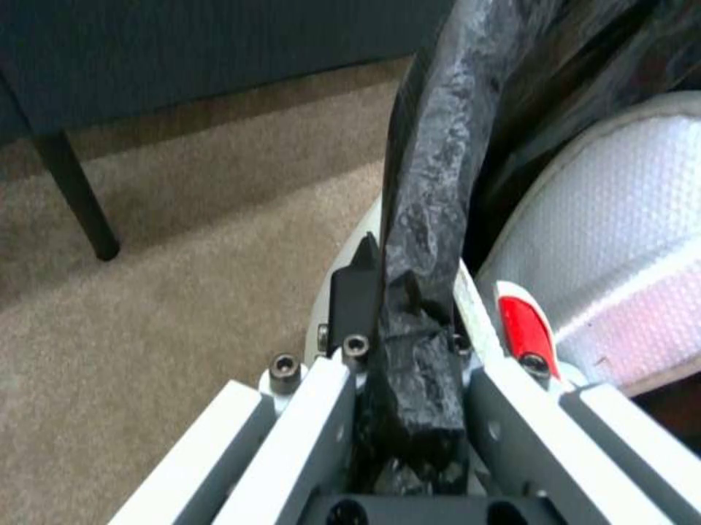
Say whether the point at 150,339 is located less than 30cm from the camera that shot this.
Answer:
no
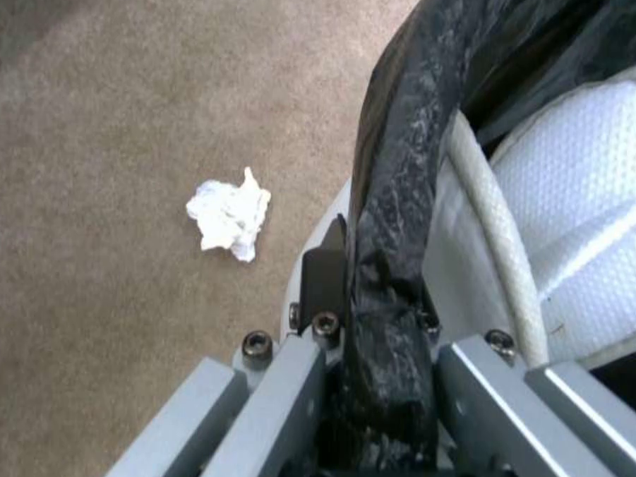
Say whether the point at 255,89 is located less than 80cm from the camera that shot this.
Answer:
yes
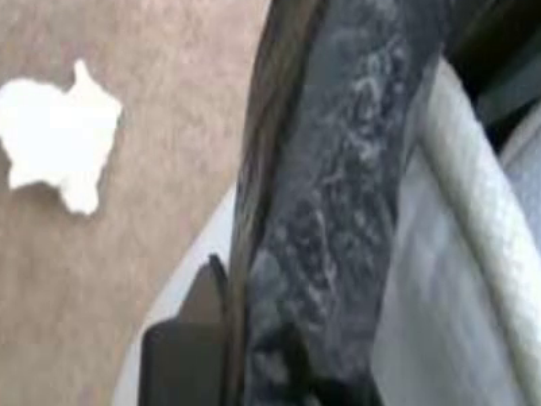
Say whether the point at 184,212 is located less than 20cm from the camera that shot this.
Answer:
no
